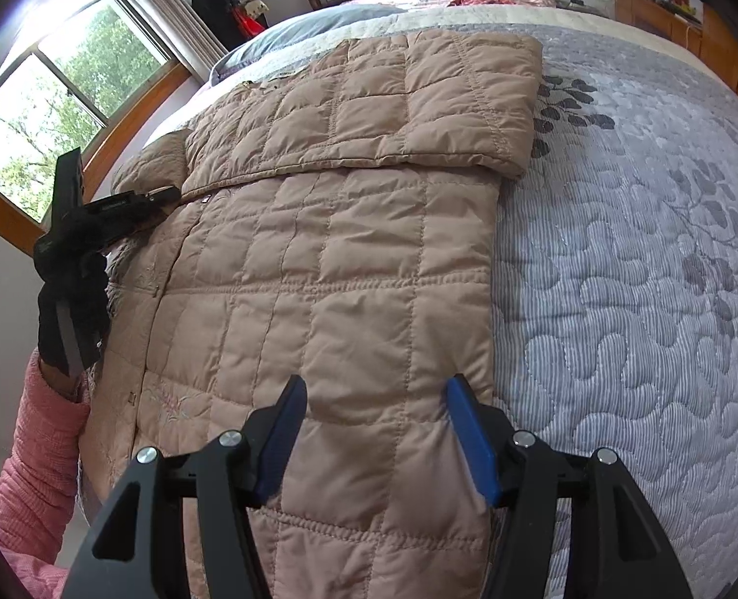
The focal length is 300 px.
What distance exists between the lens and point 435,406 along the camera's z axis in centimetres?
10.7

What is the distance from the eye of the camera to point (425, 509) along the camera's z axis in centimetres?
9.1

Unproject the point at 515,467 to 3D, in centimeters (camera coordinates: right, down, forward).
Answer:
(3.9, 4.5, 6.5)

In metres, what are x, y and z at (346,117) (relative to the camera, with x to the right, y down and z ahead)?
(-0.018, -0.136, 0.194)

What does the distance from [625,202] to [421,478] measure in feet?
0.586

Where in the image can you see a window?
(59,110)

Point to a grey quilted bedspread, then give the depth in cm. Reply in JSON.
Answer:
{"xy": [622, 281], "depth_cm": 10.7}

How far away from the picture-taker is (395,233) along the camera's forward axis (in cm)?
14.4

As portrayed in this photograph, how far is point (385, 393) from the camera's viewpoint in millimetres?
114

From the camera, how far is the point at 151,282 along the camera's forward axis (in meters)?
0.211

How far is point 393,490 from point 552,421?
70mm

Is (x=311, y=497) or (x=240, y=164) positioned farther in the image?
(x=240, y=164)

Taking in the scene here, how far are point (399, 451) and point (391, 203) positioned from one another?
0.118 metres

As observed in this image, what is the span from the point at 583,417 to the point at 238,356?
16.6 cm

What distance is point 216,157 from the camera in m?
0.253

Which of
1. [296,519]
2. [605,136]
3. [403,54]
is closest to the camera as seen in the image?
[296,519]

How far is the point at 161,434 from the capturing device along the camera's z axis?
0.146 meters

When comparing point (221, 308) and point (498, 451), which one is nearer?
point (498, 451)

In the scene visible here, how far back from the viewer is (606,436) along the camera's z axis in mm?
87
